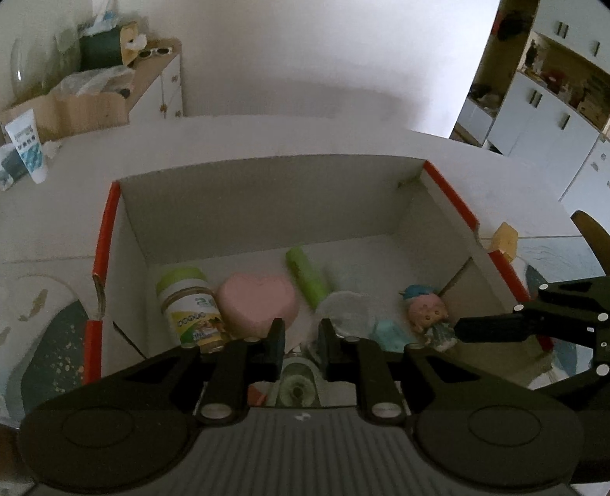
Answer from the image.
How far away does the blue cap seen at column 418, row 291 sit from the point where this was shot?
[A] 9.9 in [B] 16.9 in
[A] 9.9 in
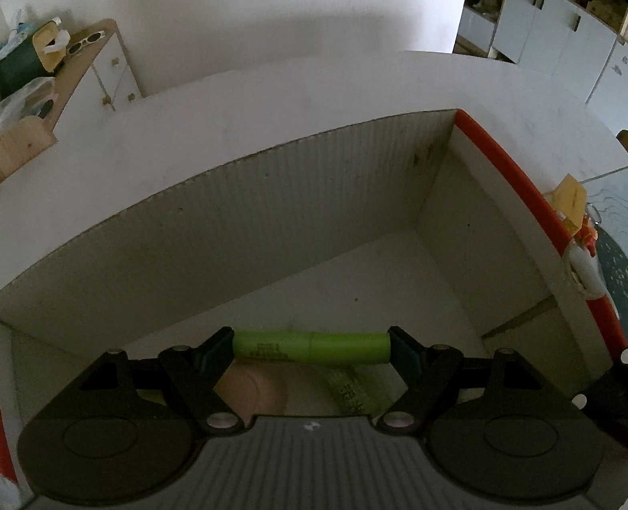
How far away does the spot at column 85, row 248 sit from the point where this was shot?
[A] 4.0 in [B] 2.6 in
[A] 4.0 in
